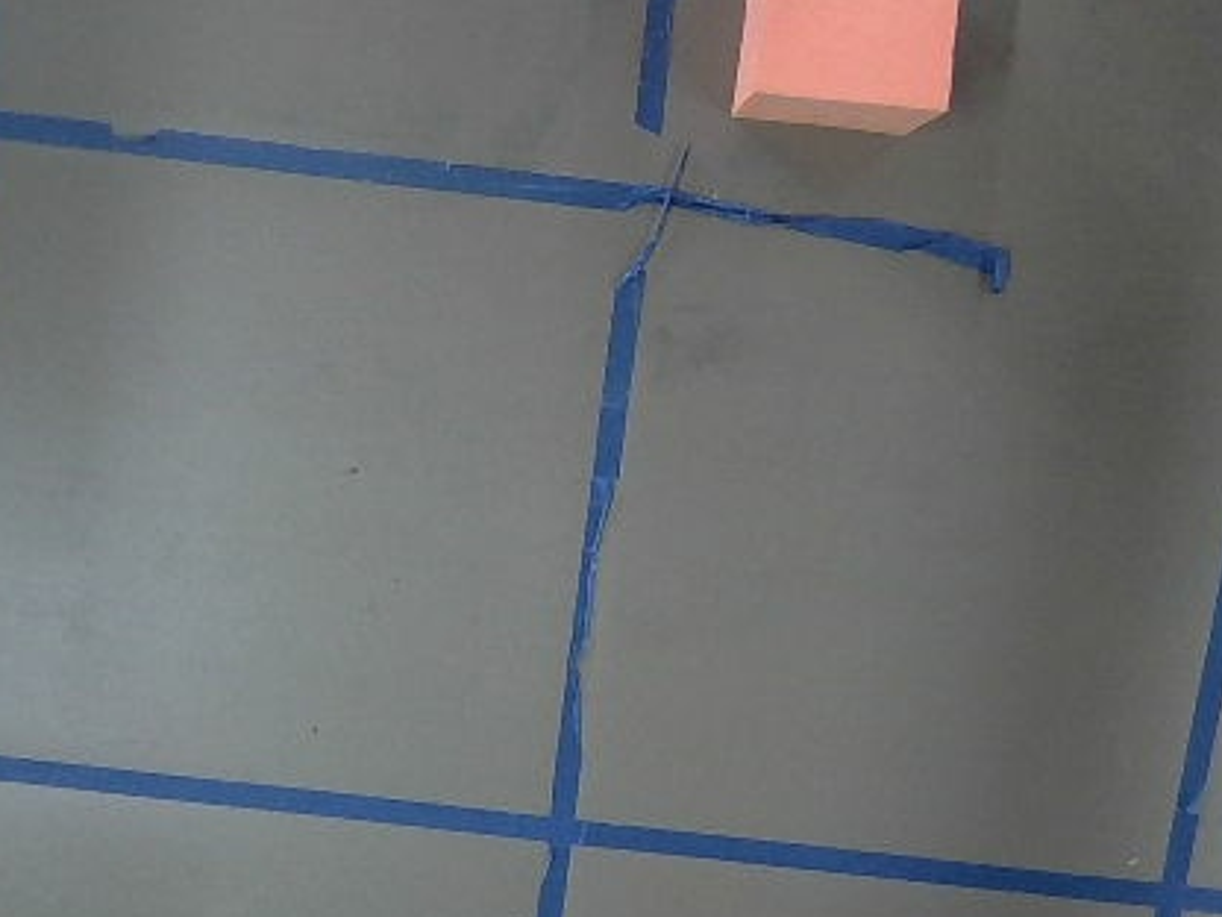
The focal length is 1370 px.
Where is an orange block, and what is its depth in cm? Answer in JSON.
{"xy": [850, 30], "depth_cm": 42.3}
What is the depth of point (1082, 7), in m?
0.48
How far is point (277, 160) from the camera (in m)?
0.49
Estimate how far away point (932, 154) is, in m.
0.49
